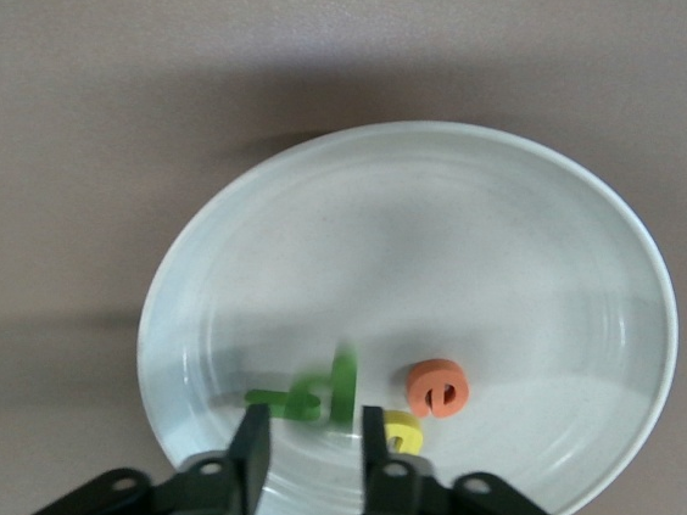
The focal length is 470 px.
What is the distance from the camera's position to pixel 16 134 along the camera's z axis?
16.9 cm

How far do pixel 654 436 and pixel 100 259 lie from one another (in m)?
0.26

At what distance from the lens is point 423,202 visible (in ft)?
0.56

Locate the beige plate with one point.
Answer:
(407, 236)

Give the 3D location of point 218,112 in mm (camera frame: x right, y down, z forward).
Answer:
(-43, -50, 164)

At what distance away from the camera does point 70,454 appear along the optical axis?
22.8 cm

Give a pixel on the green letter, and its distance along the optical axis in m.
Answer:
[344, 385], 0.197 m

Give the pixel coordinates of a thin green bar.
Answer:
(275, 397)

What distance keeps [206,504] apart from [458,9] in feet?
0.52

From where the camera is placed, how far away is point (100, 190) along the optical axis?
0.18m

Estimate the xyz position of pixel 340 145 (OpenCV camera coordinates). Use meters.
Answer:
(-0.001, -0.035, 0.149)

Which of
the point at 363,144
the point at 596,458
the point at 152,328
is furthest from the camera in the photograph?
the point at 596,458

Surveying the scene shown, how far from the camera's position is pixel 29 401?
21.6 centimetres

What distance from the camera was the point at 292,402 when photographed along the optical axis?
0.20 meters

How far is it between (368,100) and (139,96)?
79mm

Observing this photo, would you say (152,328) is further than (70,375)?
No

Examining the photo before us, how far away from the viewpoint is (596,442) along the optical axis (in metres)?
0.20

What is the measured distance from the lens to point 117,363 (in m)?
0.21

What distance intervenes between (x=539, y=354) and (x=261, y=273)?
11.9 cm

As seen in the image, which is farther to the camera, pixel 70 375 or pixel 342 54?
pixel 70 375
